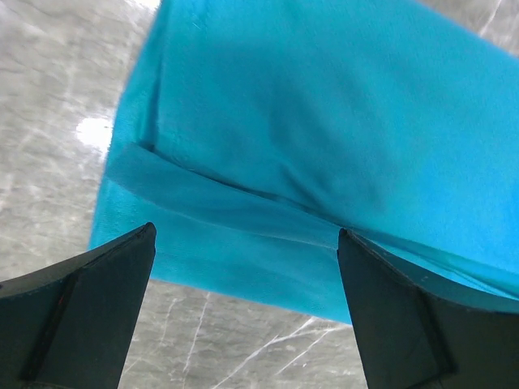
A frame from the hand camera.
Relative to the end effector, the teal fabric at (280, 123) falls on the right.
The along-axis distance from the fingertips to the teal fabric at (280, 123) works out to 6 centimeters.
